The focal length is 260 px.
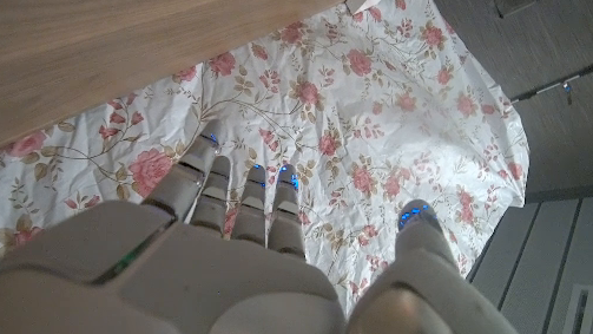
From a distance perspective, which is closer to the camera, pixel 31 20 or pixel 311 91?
pixel 31 20

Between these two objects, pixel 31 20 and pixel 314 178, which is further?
pixel 314 178

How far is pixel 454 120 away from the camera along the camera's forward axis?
3.005 feet

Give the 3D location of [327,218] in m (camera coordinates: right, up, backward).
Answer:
(0.069, -0.113, -0.613)

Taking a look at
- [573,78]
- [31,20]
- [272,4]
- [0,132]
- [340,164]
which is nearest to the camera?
[31,20]

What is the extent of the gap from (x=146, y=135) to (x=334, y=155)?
40.6cm

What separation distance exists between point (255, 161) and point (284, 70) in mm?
229

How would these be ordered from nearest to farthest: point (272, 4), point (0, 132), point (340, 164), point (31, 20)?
point (31, 20)
point (0, 132)
point (272, 4)
point (340, 164)

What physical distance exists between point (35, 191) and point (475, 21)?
7.540 feet

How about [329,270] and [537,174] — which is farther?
[537,174]

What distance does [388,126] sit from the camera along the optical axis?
0.726 m

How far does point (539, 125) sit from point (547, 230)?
633 mm

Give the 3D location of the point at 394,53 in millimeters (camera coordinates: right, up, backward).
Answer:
(315, 339, -897)

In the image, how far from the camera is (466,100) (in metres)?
0.962

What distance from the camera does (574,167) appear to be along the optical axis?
5.986 feet

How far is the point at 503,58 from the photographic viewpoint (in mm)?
1812

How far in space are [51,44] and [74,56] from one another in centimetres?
3.6

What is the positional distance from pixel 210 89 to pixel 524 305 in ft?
6.280

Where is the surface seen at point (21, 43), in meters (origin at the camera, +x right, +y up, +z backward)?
(-0.285, 0.118, -0.262)

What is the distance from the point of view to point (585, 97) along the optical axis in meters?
1.653

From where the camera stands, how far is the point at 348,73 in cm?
71.6

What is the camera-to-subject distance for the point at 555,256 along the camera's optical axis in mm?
1635

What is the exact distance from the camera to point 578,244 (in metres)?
1.631
